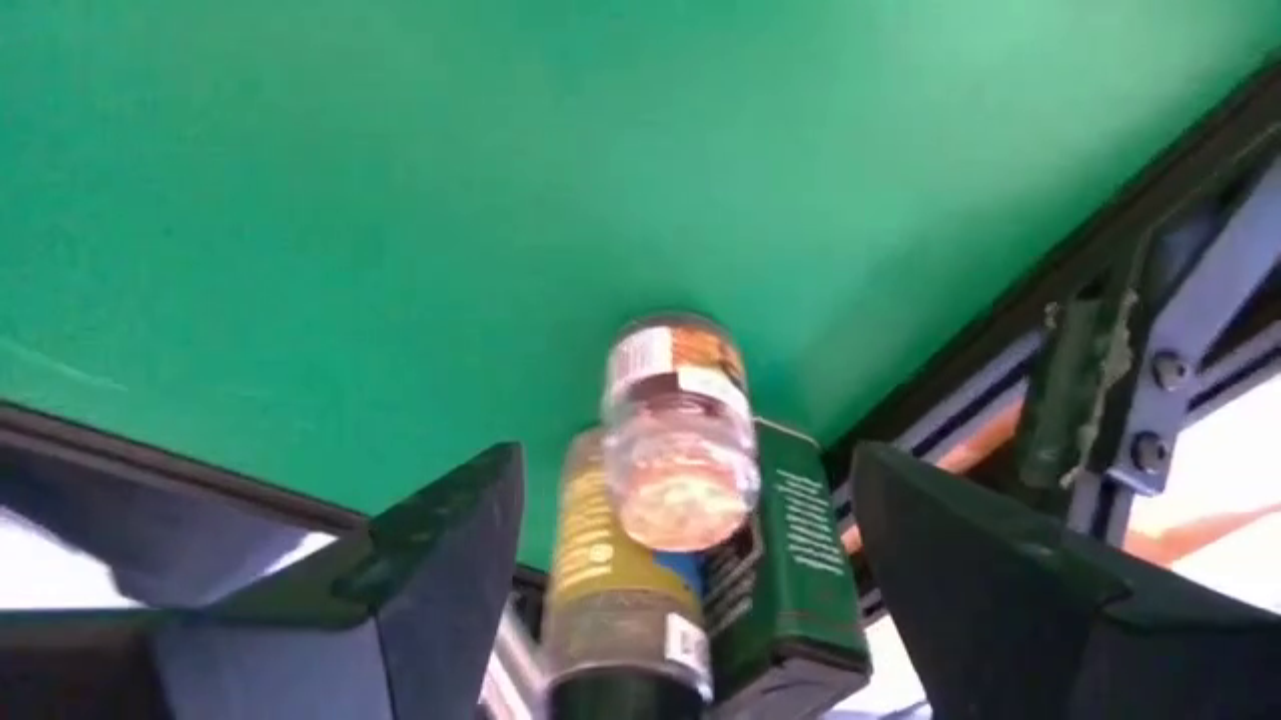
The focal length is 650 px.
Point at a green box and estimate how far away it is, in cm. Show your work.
Position in the image: (805, 551)
Edge pixels: (709, 573), (849, 565)
Apparent span = √((849 - 709)² + (573 - 565)²) = 140 px
Actual span ≈ 3.8 cm
Distance from the camera = focal length · actual span / apparent span = 650 · 3.8 / 140 = 17.6 cm
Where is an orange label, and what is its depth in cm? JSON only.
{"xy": [709, 353], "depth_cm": 18.0}
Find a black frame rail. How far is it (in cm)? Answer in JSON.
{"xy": [977, 345], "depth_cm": 19.0}
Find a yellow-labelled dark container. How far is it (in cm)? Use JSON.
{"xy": [599, 571], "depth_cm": 17.2}
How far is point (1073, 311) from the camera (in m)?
0.16
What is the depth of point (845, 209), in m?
0.17
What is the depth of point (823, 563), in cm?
17.6
